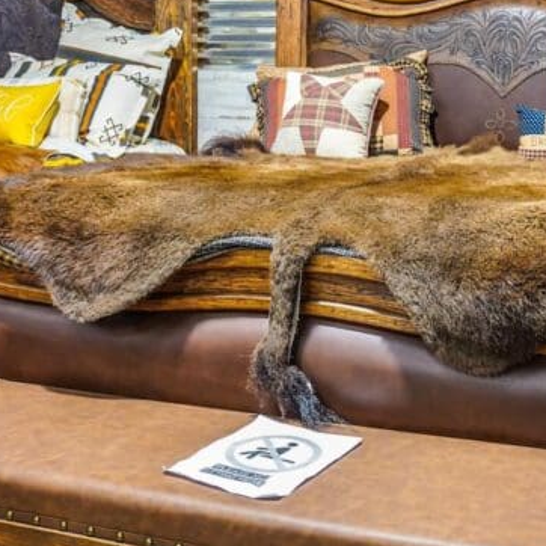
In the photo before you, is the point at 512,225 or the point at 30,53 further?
the point at 30,53

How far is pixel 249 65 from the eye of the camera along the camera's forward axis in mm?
4175

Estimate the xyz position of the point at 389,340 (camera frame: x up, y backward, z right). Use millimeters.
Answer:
(-116, -1559, 203)

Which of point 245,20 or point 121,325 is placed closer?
point 121,325

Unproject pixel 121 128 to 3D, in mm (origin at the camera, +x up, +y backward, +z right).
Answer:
(591, -3866, -612)

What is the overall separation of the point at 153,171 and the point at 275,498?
53.0 inches

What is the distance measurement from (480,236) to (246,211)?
1.57ft

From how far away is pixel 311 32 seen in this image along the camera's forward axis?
154 inches

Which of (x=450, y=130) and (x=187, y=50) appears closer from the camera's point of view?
(x=450, y=130)

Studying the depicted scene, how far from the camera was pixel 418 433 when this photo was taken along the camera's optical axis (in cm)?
152

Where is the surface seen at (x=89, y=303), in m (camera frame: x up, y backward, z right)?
(-0.06, -1.70, -0.33)

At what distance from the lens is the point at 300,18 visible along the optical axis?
12.8ft

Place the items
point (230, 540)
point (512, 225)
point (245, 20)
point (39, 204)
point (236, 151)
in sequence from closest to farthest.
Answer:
1. point (230, 540)
2. point (512, 225)
3. point (39, 204)
4. point (236, 151)
5. point (245, 20)

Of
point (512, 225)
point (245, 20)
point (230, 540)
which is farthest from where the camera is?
point (245, 20)

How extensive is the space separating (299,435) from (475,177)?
3.65 ft

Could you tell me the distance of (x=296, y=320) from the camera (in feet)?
5.27

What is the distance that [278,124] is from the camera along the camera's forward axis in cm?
332

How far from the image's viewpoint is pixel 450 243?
152cm

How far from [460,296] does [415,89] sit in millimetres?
2129

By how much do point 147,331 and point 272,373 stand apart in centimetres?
29

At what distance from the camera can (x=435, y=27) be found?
11.9 feet

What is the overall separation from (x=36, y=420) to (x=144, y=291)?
0.92ft

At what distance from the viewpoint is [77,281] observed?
5.64 ft
